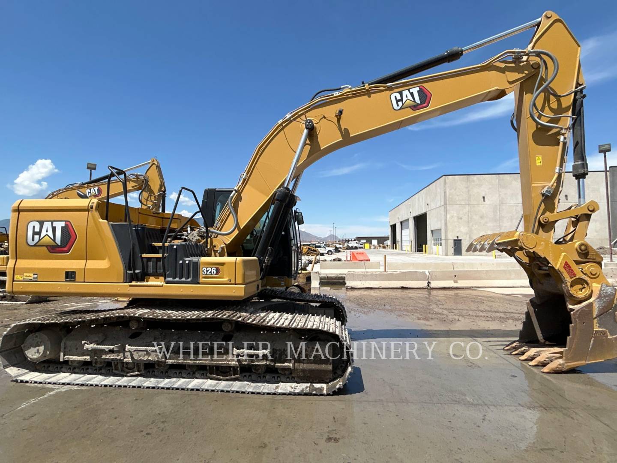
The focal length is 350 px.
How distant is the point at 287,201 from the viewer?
193 inches

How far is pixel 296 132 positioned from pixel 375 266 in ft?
38.2

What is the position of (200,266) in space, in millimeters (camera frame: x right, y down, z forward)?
(-1347, 442, 4352)

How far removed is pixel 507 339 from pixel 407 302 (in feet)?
13.3

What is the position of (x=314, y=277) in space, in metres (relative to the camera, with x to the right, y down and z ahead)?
(0.23, 1.84, 13.93)

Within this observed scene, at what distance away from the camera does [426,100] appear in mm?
5047

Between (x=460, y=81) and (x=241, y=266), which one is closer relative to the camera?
(x=241, y=266)

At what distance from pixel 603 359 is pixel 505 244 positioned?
1.75 m

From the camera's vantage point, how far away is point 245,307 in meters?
4.62

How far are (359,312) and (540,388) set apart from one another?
484 cm

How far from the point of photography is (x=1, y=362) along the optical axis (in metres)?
5.25

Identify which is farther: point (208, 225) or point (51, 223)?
point (208, 225)

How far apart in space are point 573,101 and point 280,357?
534 cm

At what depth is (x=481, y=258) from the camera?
26500 mm

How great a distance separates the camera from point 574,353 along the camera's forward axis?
4.36 metres

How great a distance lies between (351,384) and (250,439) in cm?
163

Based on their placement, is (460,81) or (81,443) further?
(460,81)

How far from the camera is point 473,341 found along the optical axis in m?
6.18

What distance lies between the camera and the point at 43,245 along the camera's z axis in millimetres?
4555

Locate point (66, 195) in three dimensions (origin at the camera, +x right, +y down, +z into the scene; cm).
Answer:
(-833, -123, 1199)

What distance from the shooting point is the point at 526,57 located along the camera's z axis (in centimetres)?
497

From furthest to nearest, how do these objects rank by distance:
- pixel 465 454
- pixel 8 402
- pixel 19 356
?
pixel 19 356 → pixel 8 402 → pixel 465 454

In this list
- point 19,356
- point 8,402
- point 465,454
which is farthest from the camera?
point 19,356
